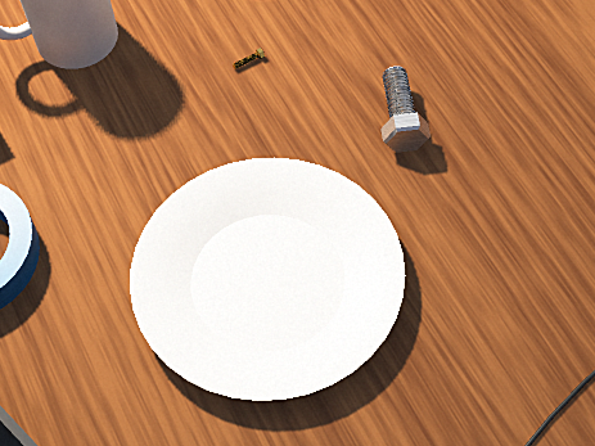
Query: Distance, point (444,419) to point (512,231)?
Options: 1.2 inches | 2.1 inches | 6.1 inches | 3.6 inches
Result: 6.1 inches
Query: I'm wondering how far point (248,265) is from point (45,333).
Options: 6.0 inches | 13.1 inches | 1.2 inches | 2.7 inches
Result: 6.0 inches
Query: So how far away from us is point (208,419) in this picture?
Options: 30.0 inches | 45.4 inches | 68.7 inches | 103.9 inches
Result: 30.0 inches
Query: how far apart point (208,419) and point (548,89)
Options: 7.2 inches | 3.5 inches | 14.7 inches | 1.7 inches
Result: 14.7 inches
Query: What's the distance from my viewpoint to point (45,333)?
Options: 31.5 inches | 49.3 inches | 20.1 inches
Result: 31.5 inches
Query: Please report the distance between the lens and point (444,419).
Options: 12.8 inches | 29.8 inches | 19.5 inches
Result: 29.8 inches
